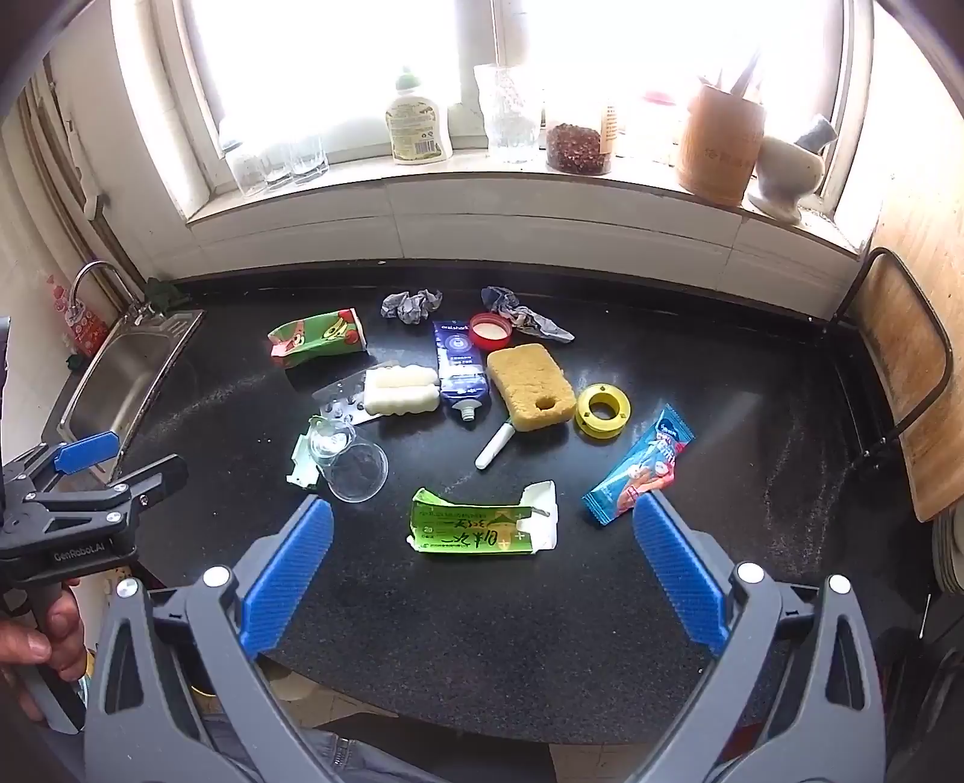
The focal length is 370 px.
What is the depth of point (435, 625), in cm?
26.5
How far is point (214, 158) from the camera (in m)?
0.436
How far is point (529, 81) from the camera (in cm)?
28.5
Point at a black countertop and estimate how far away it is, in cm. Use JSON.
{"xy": [693, 421], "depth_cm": 35.2}
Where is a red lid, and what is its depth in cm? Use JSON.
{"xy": [491, 331], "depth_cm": 42.7}
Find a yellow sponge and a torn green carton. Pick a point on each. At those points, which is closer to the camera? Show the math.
Yellow sponge: at (529, 385), depth ≈ 35.2 cm
Torn green carton: at (482, 526), depth ≈ 29.6 cm
Depths: 29.6 < 35.2
Closer to the camera: torn green carton
